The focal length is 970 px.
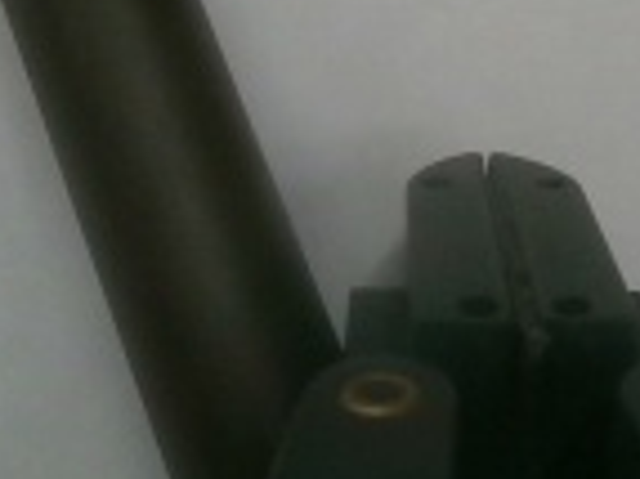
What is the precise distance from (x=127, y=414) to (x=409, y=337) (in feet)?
0.126

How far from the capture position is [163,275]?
0.272 feet

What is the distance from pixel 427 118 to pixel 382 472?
0.065 meters

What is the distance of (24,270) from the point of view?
10.6 centimetres

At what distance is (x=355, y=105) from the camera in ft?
0.390

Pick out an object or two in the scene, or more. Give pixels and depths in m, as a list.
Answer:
- dark comb (114, 64): 0.085 m

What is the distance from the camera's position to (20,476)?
0.102 m

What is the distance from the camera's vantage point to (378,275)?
10.8 centimetres

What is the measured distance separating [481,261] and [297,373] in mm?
18

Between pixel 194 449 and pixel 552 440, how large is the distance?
0.096 feet

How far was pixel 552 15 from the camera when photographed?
12.8cm

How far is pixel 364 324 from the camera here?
0.085m

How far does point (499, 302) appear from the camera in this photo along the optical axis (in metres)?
0.079

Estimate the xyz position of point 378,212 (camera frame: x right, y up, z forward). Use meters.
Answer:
(0.007, 0.003, 0.117)

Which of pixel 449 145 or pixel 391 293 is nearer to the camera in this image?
pixel 391 293

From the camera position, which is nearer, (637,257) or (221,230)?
(221,230)

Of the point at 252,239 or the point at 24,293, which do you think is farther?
the point at 24,293

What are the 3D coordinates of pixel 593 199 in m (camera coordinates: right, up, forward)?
(0.036, 0.005, 0.124)
